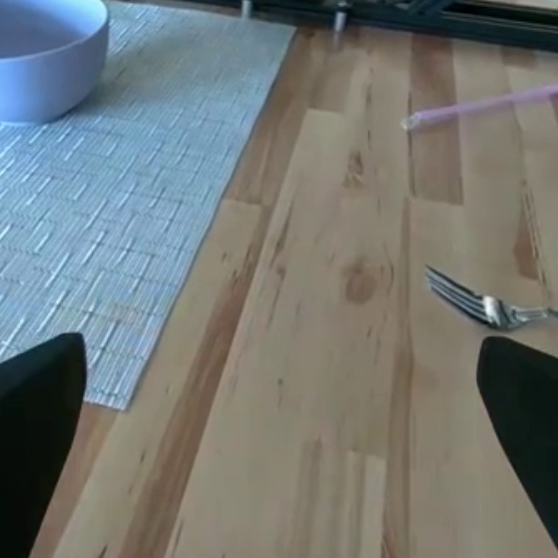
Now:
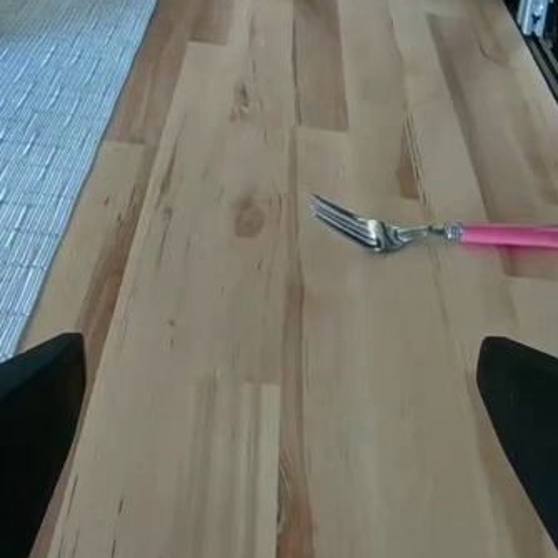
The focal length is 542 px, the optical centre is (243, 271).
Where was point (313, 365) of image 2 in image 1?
[422, 442]
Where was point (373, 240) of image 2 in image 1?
[489, 317]
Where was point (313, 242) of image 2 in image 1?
[425, 314]
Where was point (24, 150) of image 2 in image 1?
[151, 203]
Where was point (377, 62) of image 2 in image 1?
[495, 136]
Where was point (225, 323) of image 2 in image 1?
[333, 389]
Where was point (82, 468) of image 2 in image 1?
[186, 518]
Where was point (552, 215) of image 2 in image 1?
out of view
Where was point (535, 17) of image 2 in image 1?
out of view
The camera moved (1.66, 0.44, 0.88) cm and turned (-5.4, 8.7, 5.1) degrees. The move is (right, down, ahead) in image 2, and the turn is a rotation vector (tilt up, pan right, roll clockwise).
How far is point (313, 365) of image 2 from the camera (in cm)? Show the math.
Match in image 1: (422, 442)
Lens distortion: small
Without the rotation = (422, 442) rotated by (5.4, -8.7, -5.1) degrees = (343, 370)
Disparity in x = 343 - 313 = 30 px
Pixels from centre = 343 - 243 = 100 px
Depth = (focal length * move right - pixels from centre * move ahead) / disparity = (542 * 1.66 - 100 * 0.88) / 30 = (899.72 - 88) / 30 = 811.72 / 30 = 27.1 cm
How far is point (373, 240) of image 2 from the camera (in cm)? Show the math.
Match in image 1: (489, 317)
Lens distortion: small
Without the rotation = (489, 317) rotated by (5.4, -8.7, -5.1) degrees = (396, 247)
Disparity in x = 396 - 373 = 23 px
Pixels from centre = 396 - 243 = 153 px
Depth = (focal length * move right - pixels from centre * move ahead) / disparity = (542 * 1.66 - 153 * 0.88) / 23 = (899.72 - 134.64) / 23 = 765.08 / 23 = 33.3 cm
